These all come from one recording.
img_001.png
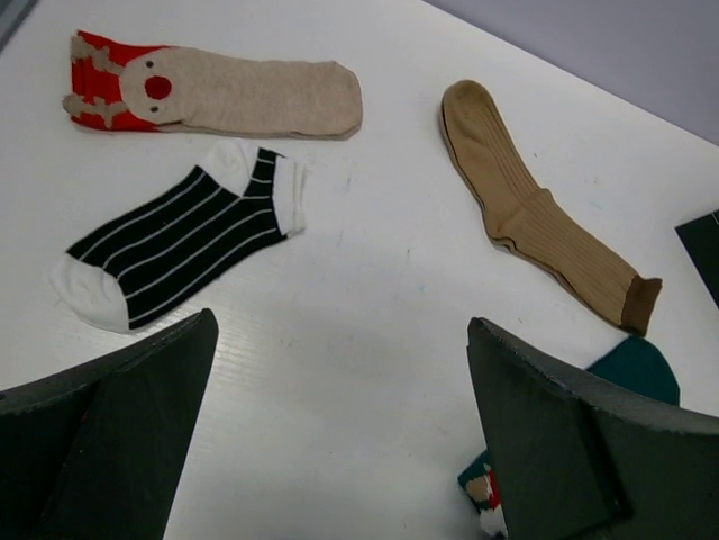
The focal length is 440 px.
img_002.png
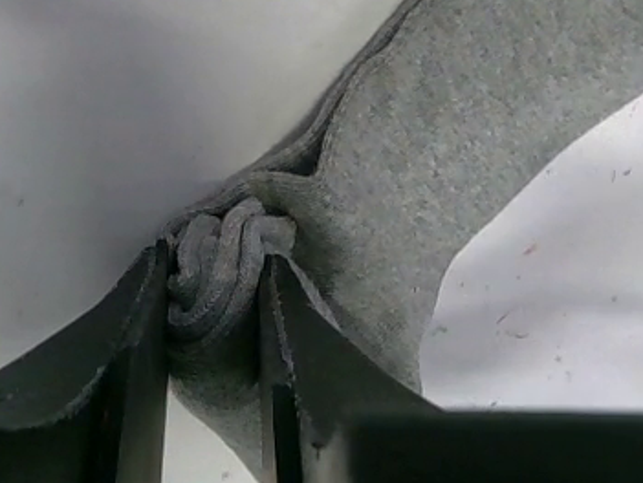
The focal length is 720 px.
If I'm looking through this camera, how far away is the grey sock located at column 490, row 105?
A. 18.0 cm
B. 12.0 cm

A.

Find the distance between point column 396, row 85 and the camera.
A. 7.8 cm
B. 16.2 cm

B.

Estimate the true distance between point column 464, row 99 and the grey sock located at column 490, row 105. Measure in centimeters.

0.9 cm.

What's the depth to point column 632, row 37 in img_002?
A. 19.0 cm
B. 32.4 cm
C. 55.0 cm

A.

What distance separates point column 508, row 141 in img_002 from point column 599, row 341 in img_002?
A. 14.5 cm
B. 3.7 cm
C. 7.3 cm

A.

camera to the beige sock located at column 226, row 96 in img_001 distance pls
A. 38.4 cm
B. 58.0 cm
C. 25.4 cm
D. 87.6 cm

A.

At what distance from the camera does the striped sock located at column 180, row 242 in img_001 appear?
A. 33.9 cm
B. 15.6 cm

A.

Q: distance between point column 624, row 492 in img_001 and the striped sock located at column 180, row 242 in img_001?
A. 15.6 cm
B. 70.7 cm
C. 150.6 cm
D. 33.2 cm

D.

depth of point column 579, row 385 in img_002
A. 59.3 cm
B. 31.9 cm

B.

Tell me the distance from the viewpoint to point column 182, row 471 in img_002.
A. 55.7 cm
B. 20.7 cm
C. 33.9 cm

B.

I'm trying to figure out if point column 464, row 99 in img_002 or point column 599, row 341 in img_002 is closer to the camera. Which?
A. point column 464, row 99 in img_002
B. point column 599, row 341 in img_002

A.

